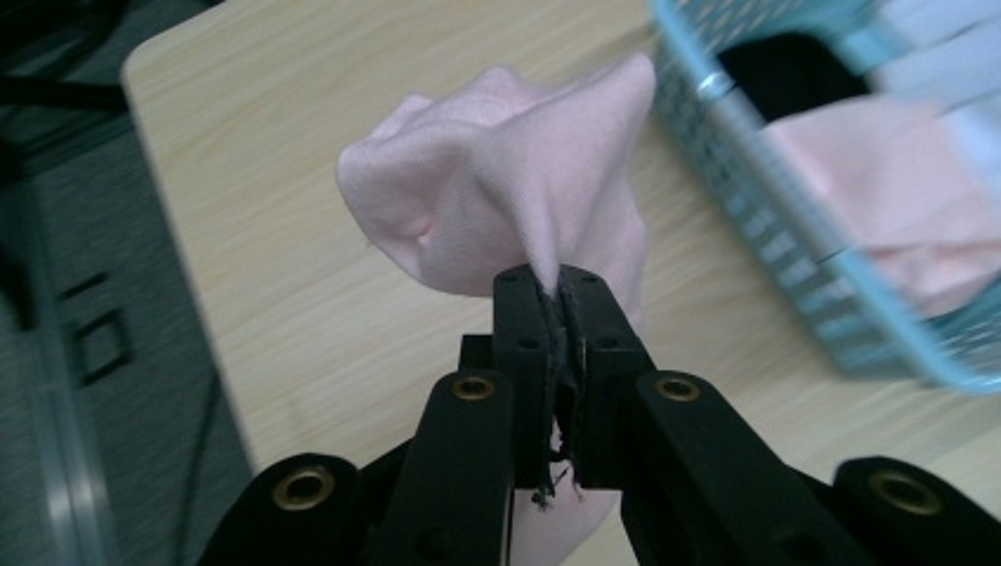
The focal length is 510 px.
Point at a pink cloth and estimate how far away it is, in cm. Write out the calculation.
Position in the image: (874, 156)
Edges: (839, 104), (982, 289)
Size in pixels = sqrt((982 - 839)**2 + (289 - 104)**2) = 234 px
Physical size ~ 11.2 cm
Depth = focal length * physical size / size in pixels = 510 * 11.2 / 234 = 24.4 cm
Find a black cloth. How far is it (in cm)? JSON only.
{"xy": [787, 71], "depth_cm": 29.4}
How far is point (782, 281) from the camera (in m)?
0.264
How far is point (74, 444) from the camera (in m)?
0.994
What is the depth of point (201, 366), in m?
0.998
